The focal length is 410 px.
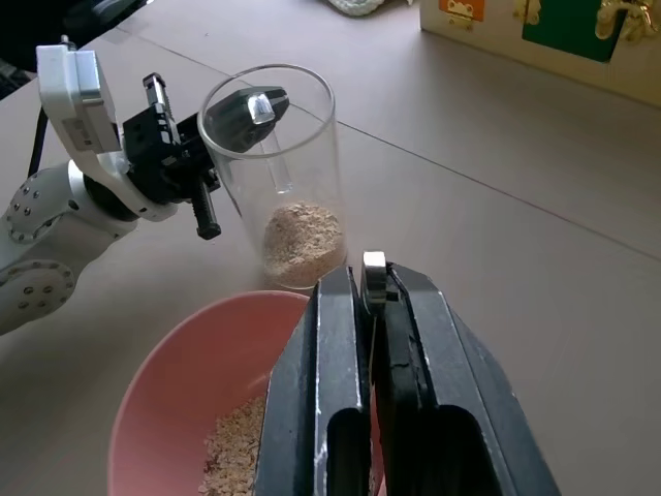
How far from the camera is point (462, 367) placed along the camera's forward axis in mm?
63

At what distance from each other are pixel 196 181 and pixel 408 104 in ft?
0.671

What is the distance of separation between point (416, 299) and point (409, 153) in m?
0.269

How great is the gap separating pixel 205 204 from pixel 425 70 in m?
0.248

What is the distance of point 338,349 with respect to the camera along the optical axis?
66 mm

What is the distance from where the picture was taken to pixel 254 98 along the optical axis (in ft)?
0.750

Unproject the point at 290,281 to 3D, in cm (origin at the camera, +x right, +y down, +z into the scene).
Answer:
(-2.3, 2.0, 28.2)

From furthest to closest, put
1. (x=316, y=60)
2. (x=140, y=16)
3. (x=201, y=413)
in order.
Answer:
(x=140, y=16), (x=316, y=60), (x=201, y=413)

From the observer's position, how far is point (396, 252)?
278 millimetres

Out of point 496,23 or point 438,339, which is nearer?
point 438,339

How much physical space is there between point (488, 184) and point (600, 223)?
0.243 ft

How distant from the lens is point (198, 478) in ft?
0.713

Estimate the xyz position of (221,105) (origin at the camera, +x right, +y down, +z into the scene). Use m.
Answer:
(-0.057, -0.080, 0.226)

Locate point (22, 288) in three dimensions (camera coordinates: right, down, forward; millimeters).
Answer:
(-178, 21, 241)

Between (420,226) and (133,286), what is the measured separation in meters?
0.213

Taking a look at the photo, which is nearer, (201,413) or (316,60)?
(201,413)

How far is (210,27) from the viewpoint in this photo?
0.515 m

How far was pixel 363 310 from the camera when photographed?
81 mm

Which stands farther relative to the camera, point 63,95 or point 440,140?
point 440,140

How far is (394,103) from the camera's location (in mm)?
362

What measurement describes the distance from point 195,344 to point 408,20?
0.381m

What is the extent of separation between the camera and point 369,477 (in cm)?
6.0

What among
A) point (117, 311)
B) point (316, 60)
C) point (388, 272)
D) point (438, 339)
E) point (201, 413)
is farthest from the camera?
point (316, 60)
